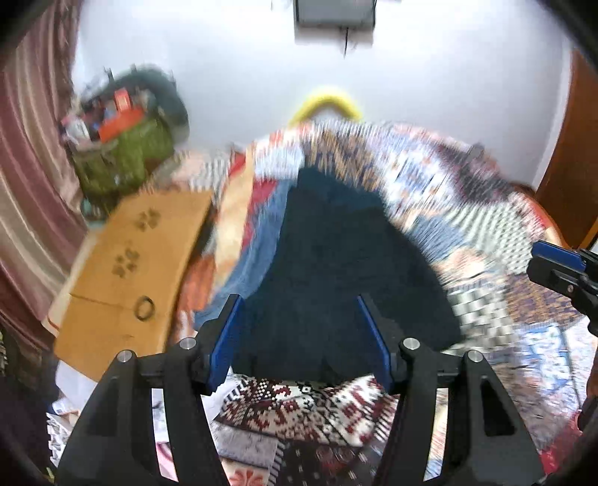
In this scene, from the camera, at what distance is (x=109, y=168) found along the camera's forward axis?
2.918ft

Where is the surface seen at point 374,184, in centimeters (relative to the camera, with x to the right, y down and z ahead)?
(16.9, -12.8, 49.6)

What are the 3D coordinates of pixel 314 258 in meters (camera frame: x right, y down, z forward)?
(0.021, 0.025, 0.323)

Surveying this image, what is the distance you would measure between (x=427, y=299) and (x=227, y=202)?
44.3 centimetres

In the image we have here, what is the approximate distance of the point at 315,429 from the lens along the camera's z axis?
19.5 centimetres

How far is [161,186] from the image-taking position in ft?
2.117

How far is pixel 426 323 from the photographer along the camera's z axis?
23.8 cm

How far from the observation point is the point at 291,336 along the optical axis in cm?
25.8

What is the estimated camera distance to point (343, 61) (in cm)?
95.0

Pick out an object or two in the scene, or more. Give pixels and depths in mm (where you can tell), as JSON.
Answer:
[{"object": "flat cardboard box", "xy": [127, 269], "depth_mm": 382}, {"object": "patterned bedspread", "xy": [430, 180], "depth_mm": 488}, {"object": "wooden door", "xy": [576, 161]}]

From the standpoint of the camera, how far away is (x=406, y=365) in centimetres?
6.6

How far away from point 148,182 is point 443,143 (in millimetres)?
1030

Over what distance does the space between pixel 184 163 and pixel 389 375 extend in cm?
87.2

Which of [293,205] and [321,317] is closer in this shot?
[321,317]

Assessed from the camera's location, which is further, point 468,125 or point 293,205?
point 468,125

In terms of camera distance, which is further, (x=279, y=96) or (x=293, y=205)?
(x=279, y=96)

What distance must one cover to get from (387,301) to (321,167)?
1.106 feet

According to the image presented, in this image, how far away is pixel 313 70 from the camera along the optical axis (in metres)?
0.997
